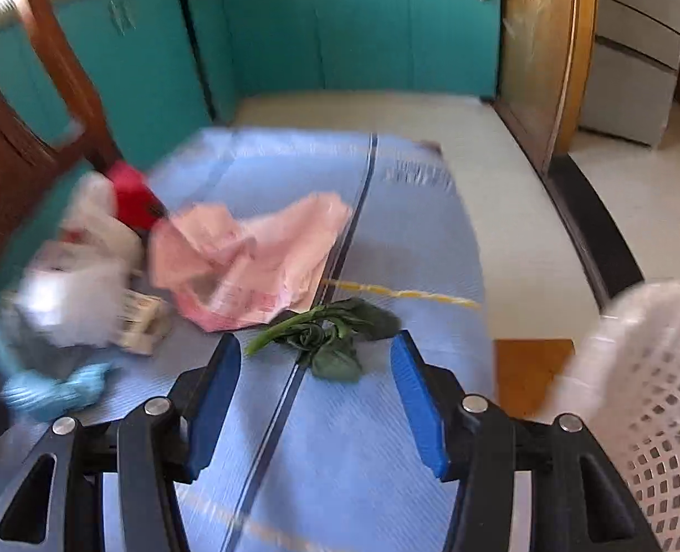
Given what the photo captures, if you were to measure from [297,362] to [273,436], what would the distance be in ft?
0.15

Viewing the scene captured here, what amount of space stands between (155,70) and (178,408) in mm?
1149

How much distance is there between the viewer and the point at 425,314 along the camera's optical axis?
202mm

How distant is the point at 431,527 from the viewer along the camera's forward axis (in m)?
0.12

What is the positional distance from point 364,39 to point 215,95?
0.70 metres

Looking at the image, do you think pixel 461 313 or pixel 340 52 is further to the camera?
pixel 340 52

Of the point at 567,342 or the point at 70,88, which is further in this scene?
the point at 567,342

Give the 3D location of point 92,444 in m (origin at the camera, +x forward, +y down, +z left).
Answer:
(0.060, 0.043, 0.059)

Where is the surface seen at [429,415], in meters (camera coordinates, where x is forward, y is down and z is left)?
(0.078, 0.035, -0.022)

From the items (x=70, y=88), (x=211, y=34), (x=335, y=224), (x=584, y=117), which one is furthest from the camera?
(x=584, y=117)

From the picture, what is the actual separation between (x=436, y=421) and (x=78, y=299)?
185 mm

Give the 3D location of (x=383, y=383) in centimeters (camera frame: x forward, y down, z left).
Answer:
(17.5, 5.8, -2.3)

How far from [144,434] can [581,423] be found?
10.3 cm

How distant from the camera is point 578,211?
87.0 centimetres

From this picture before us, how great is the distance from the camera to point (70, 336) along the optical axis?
147 millimetres

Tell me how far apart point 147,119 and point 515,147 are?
1.33 m

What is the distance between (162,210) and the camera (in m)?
0.26

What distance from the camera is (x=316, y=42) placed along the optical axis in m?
1.27

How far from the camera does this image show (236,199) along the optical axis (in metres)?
0.30

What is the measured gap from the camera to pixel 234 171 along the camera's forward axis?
329mm

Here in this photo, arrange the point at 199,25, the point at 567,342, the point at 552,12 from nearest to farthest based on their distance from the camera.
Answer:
the point at 567,342 → the point at 552,12 → the point at 199,25

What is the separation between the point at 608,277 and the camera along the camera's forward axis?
70.0cm

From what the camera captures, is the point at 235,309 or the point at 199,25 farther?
the point at 199,25
